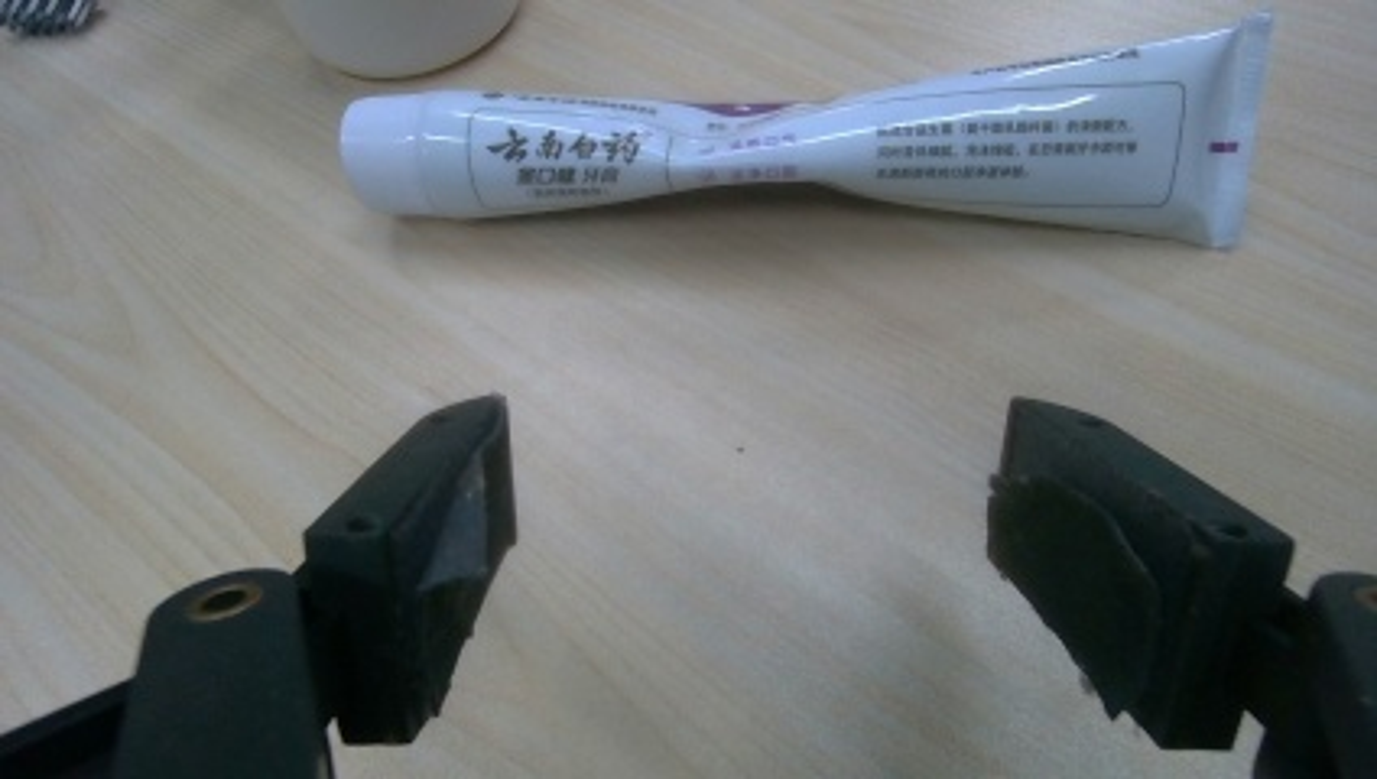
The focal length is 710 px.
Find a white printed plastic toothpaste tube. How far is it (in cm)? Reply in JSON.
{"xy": [1096, 137], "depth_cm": 14.3}
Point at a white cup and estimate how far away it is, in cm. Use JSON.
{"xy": [384, 40], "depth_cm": 19.5}
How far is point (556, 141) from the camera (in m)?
0.150
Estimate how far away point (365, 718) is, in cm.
6.6
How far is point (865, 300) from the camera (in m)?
0.156
